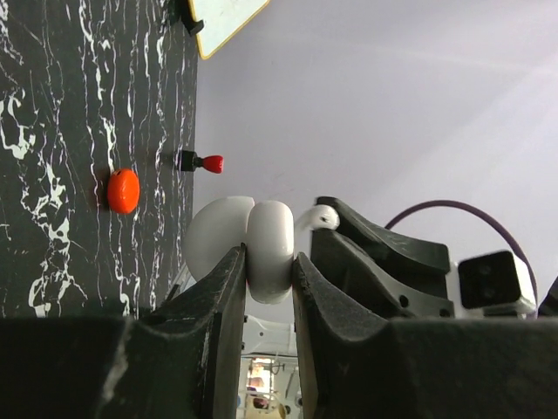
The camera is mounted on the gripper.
Next: depth of the spot at 51,182 minus depth of the spot at 324,287. (in cm) Round it. 17 cm
Now determine: the spot at 264,188 or the spot at 402,275, which is farther from the camera? the spot at 264,188
Which one is closer up, the spot at 306,277 or the spot at 448,140? the spot at 306,277
How far away does the spot at 238,205 sit from the point where this was shot? (in cm) Round it. 16 cm
How far is the spot at 448,140 away from the spot at 238,205? (in cm) Round it. 75 cm
Let me check the distance from the spot at 324,287 to the spot at 264,188. (in cm) Round it. 73 cm
